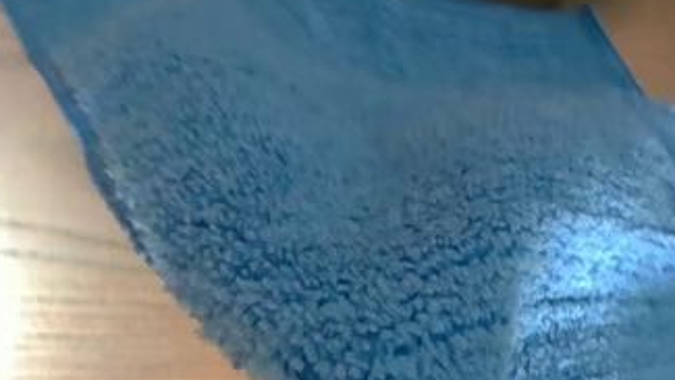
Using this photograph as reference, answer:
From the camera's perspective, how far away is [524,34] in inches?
13.10

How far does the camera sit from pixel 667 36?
402 millimetres

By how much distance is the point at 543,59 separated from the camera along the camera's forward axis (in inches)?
12.71

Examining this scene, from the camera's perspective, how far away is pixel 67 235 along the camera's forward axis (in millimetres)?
314

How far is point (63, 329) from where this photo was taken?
1.087 ft

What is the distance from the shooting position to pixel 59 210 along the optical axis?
30.8 centimetres

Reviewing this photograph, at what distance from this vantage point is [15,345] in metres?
0.33

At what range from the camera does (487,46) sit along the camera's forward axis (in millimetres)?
317

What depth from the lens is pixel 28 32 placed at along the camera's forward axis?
10.31 inches
